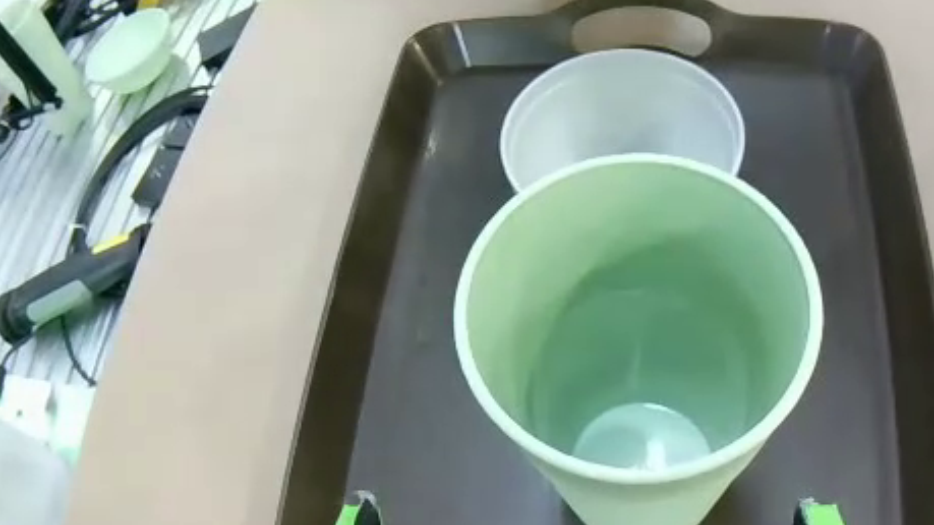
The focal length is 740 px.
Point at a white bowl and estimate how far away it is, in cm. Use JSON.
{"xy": [617, 100], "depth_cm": 37.2}
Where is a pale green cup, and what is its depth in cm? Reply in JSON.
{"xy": [639, 314], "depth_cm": 25.4}
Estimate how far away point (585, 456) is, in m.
0.311
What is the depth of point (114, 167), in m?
0.653
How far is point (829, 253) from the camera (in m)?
0.356
